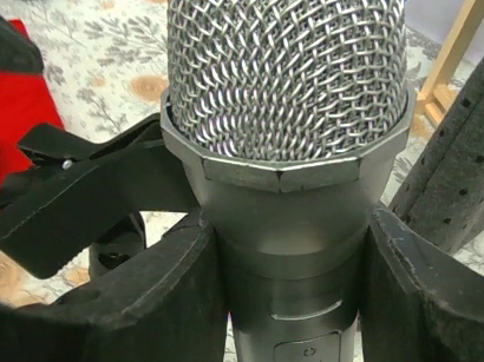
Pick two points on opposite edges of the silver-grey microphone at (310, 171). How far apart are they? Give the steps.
Actual size: about 3.9 cm
Edge pixels: (184, 164), (389, 176)
Apparent size = sqrt((389 - 184)^2 + (176 - 164)^2) = 205 px
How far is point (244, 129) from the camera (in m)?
0.088
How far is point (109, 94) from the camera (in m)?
0.515
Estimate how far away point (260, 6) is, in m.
0.081
